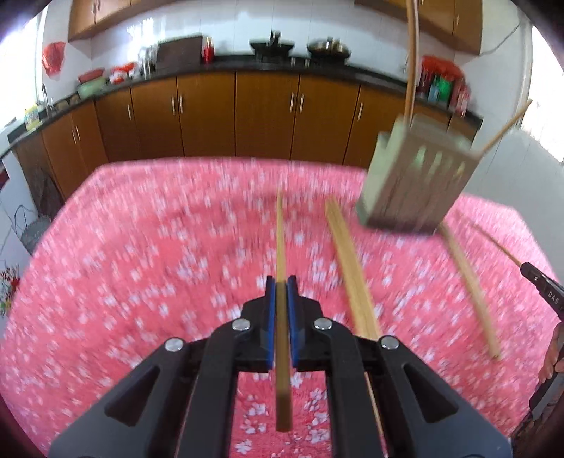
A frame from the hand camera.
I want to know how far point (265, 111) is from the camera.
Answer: 3.9 feet from the camera.
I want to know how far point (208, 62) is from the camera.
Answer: 4.2 feet from the camera.
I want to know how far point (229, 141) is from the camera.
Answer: 4.4 feet from the camera.
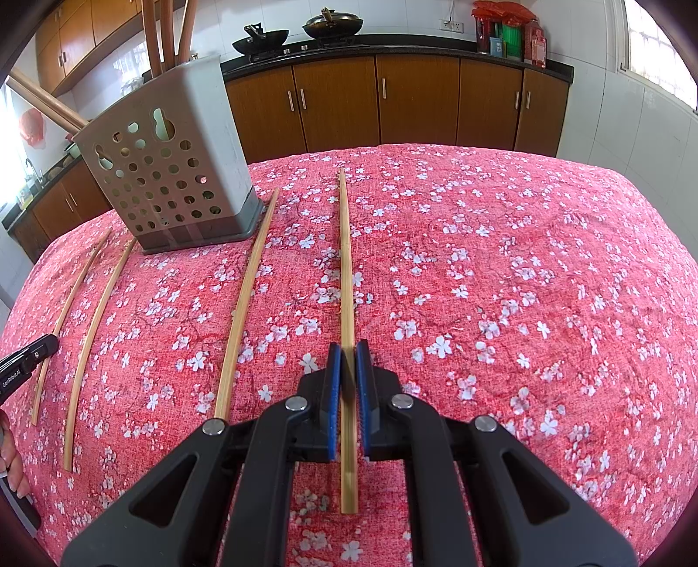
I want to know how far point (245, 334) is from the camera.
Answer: 0.5 feet from the camera.
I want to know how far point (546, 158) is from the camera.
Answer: 0.9 feet from the camera.
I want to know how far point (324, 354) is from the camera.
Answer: 0.4 feet from the camera.
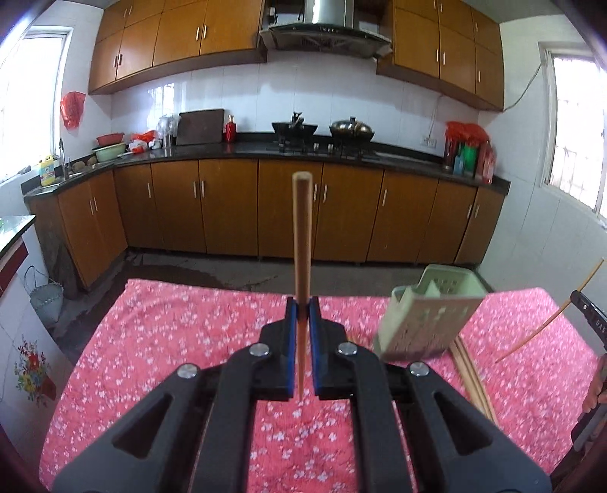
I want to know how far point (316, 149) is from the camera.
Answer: 4.6 feet from the camera.
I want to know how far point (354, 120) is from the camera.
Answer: 4.5 feet from the camera.
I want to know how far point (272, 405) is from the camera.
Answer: 0.8 feet from the camera.
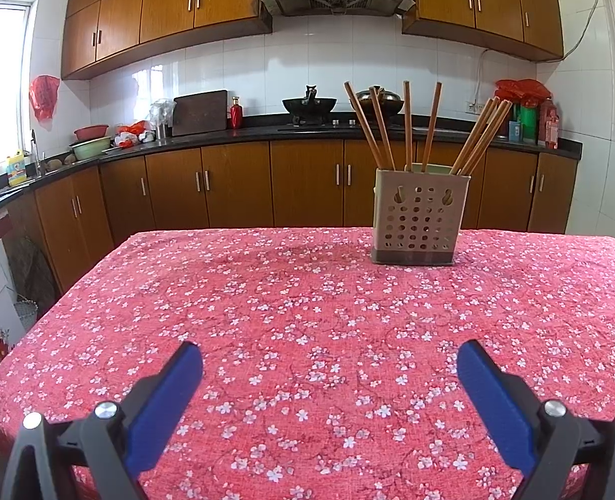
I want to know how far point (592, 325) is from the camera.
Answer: 0.9 feet from the camera.
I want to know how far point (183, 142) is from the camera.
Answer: 5.0 feet from the camera.
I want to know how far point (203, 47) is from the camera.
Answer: 5.9 feet from the camera.
